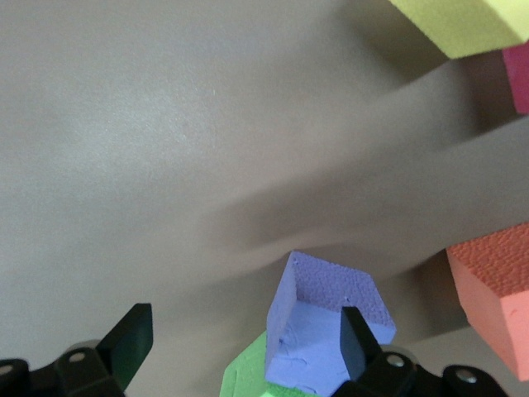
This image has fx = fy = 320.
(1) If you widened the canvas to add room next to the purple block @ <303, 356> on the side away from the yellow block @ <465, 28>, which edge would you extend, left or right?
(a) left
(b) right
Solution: (a) left
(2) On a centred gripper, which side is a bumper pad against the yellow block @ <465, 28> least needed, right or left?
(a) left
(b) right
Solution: (a) left
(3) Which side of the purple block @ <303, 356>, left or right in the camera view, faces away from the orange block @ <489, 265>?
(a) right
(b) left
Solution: (b) left
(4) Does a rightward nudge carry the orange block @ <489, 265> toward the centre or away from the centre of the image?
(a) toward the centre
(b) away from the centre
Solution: (b) away from the centre
